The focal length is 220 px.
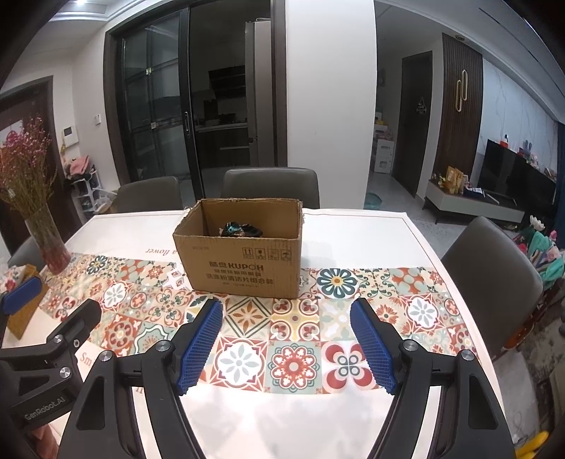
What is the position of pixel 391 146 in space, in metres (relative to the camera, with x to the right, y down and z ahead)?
(1.749, -1.602, 3.051)

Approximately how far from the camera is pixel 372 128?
4.095ft

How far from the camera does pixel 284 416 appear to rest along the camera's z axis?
245 mm

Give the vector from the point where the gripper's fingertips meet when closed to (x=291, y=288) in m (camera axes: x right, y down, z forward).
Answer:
(0.010, 0.050, 0.280)

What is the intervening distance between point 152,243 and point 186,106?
1.268m

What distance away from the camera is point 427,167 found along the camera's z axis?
2196 mm

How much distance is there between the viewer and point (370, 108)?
1167 millimetres

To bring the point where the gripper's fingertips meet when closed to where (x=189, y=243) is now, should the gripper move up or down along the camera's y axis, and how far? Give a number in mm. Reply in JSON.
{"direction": "up", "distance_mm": 37}

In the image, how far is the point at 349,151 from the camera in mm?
1370

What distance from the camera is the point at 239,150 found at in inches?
127.18

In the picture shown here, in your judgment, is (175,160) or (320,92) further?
(175,160)

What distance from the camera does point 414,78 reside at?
2.016 meters

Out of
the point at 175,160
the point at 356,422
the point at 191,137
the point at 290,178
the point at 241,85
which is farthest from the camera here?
the point at 241,85

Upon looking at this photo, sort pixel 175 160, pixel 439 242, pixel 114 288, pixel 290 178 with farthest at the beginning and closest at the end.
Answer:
1. pixel 439 242
2. pixel 175 160
3. pixel 290 178
4. pixel 114 288

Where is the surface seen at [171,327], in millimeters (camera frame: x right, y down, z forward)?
(-227, 167, 366)

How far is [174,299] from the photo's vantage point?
42.5 centimetres

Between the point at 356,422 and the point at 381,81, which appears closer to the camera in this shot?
the point at 356,422

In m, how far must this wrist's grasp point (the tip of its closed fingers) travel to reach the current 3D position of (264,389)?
0.247

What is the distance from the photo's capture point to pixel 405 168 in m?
2.813

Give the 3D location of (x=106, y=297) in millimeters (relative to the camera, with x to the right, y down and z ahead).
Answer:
(-463, 140, 409)

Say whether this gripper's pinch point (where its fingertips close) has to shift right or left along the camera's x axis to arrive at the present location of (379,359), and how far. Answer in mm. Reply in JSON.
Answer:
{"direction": "right", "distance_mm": 38}

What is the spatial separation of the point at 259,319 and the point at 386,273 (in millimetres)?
314

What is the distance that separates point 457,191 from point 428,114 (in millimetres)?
1067

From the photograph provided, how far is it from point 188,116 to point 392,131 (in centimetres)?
318.5

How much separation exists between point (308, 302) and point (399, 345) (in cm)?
35.9

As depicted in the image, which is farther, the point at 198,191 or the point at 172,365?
the point at 198,191

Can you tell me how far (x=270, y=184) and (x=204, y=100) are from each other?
3.320 metres
